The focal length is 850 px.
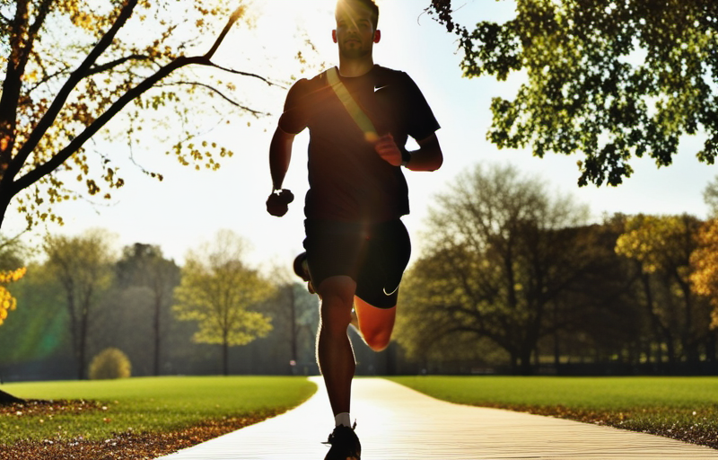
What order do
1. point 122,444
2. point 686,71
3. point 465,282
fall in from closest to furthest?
point 122,444, point 686,71, point 465,282

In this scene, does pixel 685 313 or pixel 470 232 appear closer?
pixel 470 232

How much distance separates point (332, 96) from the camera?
4.40 meters

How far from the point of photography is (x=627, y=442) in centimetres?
682

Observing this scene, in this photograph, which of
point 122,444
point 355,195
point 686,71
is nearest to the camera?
point 355,195

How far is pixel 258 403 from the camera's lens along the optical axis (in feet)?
59.3

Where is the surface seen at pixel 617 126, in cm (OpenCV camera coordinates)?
(430, -173, 1414)

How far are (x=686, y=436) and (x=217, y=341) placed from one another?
55919mm

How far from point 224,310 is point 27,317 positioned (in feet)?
61.6

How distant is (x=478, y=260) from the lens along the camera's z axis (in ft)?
165

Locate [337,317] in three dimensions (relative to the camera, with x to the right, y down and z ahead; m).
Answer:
(-0.11, 0.44, 4.28)

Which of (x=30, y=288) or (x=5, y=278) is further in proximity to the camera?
(x=30, y=288)

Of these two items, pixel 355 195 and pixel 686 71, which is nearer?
pixel 355 195

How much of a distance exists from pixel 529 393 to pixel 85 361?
5804 cm

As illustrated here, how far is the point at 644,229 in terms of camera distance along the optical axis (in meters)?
28.0

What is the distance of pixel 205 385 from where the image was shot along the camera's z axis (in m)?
33.8

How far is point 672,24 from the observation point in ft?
44.9

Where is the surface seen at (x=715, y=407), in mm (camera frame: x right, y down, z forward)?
(5765, 2864, 13703)

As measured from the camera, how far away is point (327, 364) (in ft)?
14.3

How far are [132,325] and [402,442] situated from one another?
71.9 meters

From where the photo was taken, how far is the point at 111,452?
7.40m

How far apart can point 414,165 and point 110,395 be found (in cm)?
2092

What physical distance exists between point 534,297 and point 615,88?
37.4 metres
